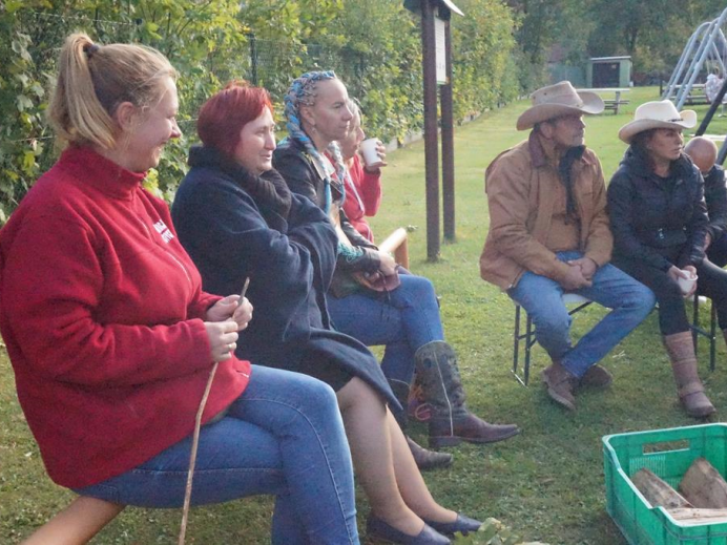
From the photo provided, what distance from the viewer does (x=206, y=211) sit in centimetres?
264

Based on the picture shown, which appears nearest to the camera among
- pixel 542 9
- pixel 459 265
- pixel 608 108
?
pixel 459 265

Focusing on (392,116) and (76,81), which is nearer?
(76,81)

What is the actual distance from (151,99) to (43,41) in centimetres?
395

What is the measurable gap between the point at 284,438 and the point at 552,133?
2452 mm

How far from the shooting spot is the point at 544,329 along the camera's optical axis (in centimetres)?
399

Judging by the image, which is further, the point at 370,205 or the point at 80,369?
the point at 370,205

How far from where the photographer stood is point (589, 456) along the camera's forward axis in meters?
3.61

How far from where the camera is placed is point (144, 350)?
6.43ft

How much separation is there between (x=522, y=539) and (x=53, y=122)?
2063 mm

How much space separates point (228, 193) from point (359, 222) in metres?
1.55

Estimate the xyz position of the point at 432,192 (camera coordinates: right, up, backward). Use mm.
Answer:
(571, 662, -7170)

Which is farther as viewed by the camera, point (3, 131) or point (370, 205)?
point (3, 131)

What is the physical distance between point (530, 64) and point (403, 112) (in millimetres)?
28027

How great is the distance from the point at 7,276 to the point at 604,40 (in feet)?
198

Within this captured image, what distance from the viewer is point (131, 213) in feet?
6.82

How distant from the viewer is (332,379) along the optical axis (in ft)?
9.09

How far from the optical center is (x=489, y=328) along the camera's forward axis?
5.35m

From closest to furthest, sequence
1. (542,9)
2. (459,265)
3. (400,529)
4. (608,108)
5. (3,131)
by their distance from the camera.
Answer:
(400,529) → (3,131) → (459,265) → (608,108) → (542,9)

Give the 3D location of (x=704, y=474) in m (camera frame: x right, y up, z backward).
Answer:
(1.15, -0.68, -2.91)

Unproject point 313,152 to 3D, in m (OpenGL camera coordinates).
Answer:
(-0.20, 0.48, -3.44)

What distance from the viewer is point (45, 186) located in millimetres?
1927

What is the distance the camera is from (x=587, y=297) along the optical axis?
13.7ft
